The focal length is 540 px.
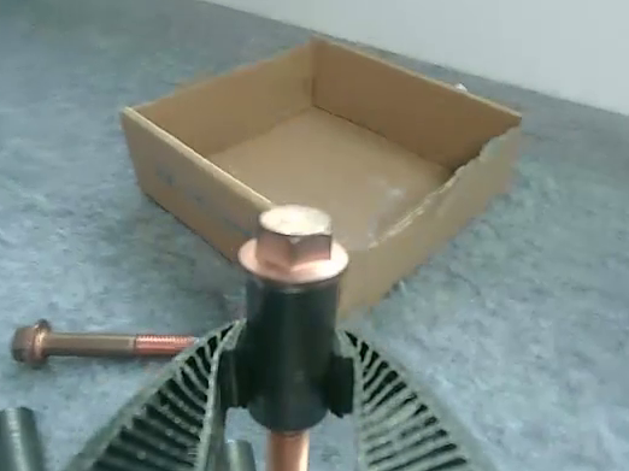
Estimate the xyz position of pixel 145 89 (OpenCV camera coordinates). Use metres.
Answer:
(-0.127, -0.109, 0.409)

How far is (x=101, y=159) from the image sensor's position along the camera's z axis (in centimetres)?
34.0

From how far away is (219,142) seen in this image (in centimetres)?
34.0

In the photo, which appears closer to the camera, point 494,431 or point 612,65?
point 494,431

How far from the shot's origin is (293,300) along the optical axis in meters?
0.10

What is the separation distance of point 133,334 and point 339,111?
0.686ft

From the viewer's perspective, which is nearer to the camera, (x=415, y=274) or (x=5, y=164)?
(x=415, y=274)

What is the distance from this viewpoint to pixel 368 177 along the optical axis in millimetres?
328

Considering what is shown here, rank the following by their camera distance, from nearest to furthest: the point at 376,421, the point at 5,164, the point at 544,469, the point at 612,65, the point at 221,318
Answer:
the point at 376,421 → the point at 544,469 → the point at 221,318 → the point at 5,164 → the point at 612,65

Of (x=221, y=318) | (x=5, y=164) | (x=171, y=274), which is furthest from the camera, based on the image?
(x=5, y=164)

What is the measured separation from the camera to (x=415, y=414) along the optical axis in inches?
3.67

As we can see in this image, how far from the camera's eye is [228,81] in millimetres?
323

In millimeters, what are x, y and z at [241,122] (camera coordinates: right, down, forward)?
(-46, -72, 345)

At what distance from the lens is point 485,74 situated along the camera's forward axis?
0.44m

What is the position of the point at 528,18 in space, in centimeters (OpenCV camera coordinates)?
(15.7, -16.0, 39.8)

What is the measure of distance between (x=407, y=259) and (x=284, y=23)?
34.1cm

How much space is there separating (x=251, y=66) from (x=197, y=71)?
0.12 m

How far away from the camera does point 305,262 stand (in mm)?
104

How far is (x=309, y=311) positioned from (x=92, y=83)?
375mm

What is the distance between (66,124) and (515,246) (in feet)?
0.97

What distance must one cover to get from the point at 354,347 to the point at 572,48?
367 mm

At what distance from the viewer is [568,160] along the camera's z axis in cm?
34.8

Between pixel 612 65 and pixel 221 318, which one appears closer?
pixel 221 318
